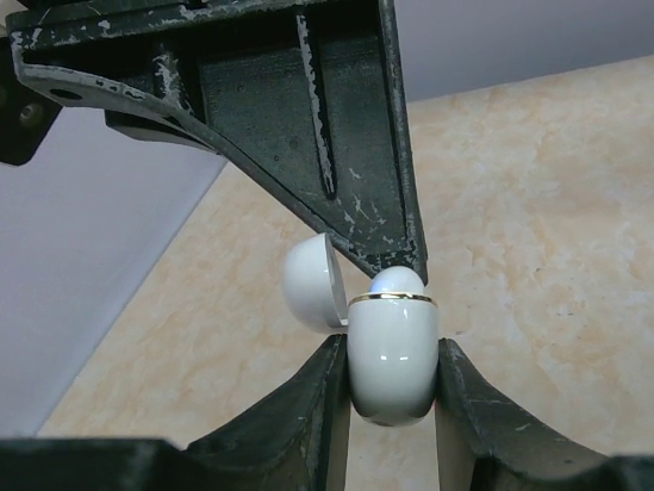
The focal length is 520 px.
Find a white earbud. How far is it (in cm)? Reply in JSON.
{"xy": [391, 316], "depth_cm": 11.7}
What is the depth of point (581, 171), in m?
0.476
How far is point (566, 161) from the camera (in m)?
0.492
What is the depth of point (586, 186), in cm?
45.9
